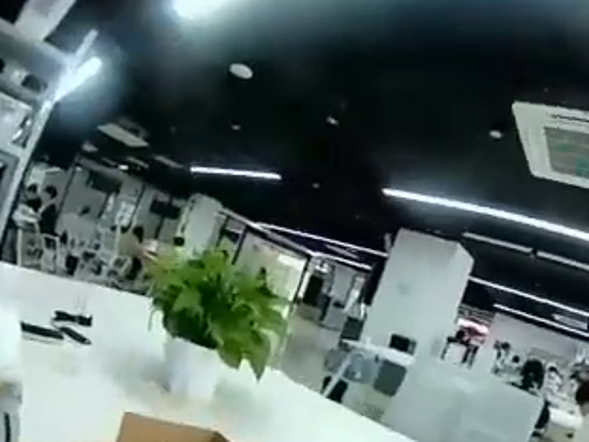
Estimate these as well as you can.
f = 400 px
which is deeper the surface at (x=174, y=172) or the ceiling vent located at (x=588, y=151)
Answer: The surface at (x=174, y=172) is more distant.
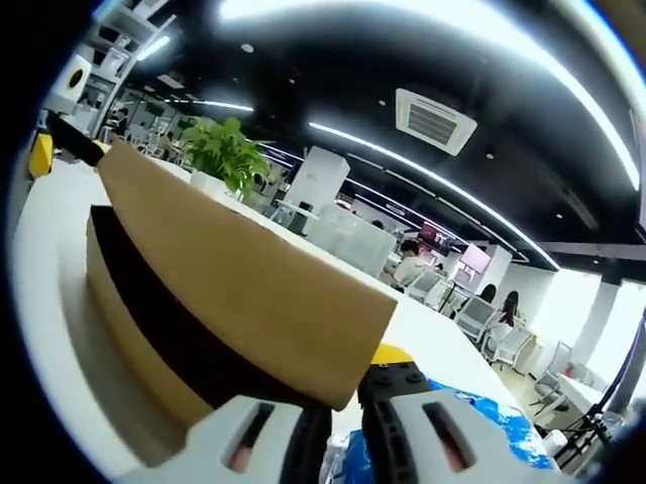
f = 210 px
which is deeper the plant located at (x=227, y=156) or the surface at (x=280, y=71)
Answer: The surface at (x=280, y=71) is more distant.
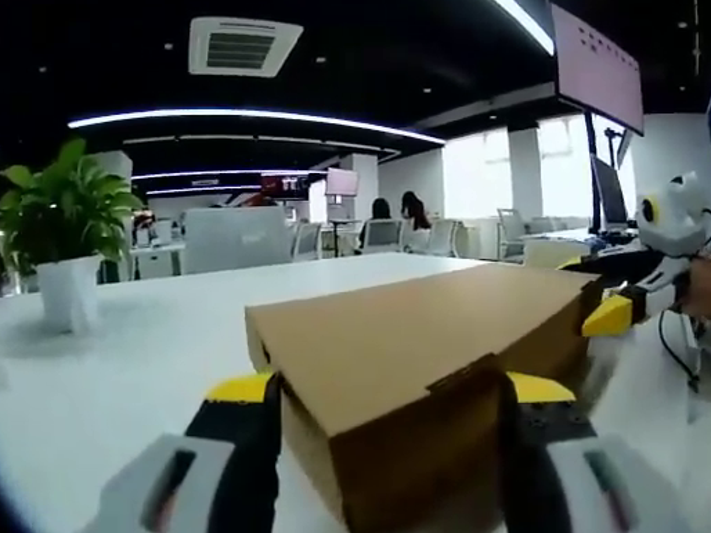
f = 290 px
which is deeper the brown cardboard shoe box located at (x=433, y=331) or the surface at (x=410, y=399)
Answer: The brown cardboard shoe box located at (x=433, y=331) is more distant.
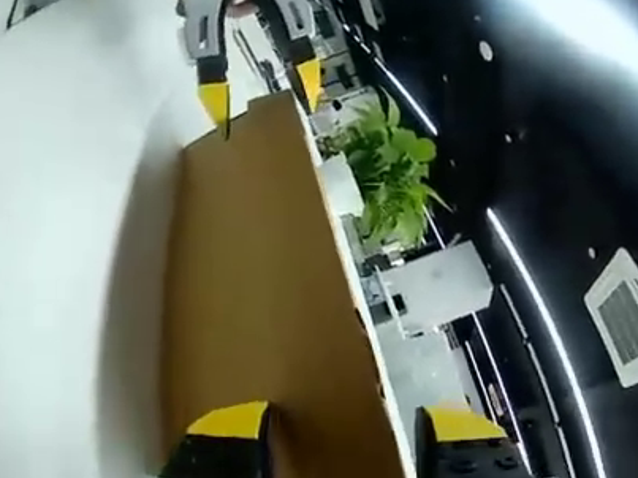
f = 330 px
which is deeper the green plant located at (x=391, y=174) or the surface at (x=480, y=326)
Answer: The surface at (x=480, y=326) is more distant.
